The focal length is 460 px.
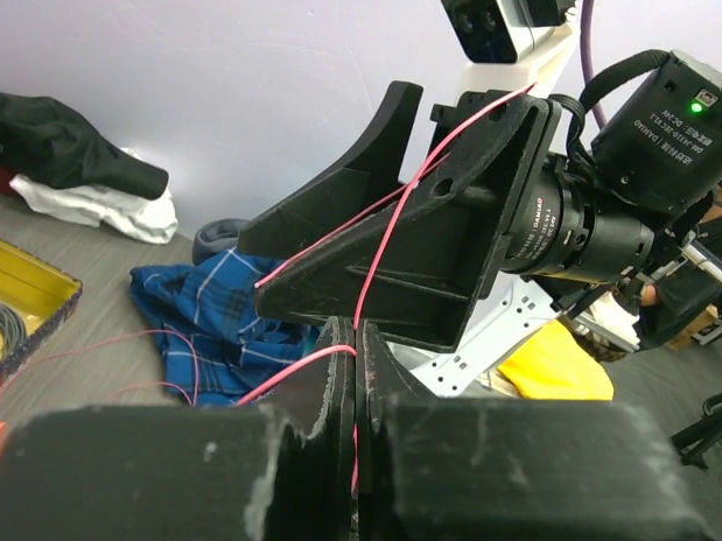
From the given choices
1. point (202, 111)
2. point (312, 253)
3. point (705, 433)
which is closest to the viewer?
point (312, 253)

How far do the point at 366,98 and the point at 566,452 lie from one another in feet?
2.186

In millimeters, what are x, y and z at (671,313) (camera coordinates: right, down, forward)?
(1061, 146, 1545)

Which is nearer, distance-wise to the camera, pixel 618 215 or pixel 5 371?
pixel 618 215

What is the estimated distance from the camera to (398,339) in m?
0.181

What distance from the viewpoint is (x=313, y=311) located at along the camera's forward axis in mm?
176

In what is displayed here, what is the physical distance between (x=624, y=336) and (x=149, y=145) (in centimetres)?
137.3

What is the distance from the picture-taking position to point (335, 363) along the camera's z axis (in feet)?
0.329

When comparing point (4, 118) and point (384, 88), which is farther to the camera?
point (384, 88)

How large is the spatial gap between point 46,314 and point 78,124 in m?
0.245

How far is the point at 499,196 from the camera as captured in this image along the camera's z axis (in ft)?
0.548

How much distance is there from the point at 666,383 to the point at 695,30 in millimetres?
3135

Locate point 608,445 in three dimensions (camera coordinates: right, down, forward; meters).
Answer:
(0.018, 0.013, 0.032)

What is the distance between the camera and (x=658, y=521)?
29 mm

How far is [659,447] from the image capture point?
0.033 meters

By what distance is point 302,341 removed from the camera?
59.3cm

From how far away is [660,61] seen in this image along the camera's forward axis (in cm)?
20.0

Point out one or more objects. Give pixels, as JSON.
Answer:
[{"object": "thin red cable", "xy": [384, 241]}]
